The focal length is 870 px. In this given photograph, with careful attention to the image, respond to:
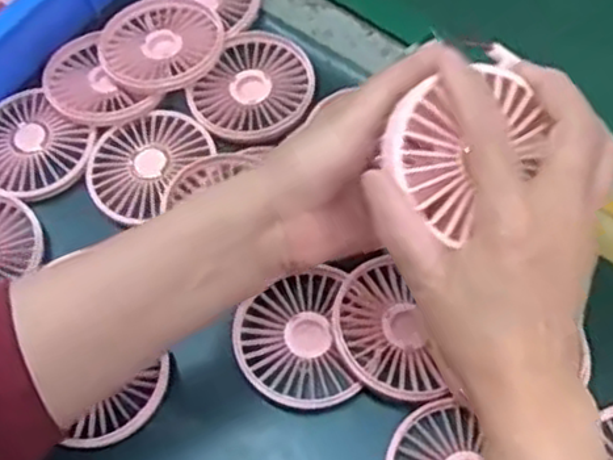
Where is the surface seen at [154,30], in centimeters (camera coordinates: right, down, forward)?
(-11.4, -14.8, 64.5)

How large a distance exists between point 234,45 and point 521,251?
0.342m

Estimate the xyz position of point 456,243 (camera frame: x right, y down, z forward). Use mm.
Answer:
(68, 6, 397)

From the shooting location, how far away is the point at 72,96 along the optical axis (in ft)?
2.043

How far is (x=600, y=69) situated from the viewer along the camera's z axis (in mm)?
649

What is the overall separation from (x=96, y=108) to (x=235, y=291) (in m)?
0.236

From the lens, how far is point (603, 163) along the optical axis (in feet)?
1.288

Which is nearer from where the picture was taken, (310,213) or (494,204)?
(494,204)

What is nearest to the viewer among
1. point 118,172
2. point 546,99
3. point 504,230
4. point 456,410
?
point 504,230

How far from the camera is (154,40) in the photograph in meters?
0.636

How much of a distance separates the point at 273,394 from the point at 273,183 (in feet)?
0.505

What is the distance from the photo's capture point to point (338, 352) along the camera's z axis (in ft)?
1.719

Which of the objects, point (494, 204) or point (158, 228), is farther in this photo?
point (158, 228)

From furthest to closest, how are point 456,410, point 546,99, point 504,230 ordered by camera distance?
point 456,410 > point 546,99 > point 504,230

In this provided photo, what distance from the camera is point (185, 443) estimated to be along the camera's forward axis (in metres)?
0.532

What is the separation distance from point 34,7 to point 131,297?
10.71 inches

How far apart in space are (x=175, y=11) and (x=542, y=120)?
0.338 m

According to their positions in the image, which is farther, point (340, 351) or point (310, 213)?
point (340, 351)

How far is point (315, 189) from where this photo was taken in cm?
42.0

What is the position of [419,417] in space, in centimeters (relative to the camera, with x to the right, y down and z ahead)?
(6.5, 10.8, 50.2)

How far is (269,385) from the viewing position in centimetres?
51.8

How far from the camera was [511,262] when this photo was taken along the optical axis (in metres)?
0.367

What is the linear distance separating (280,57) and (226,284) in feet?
0.833
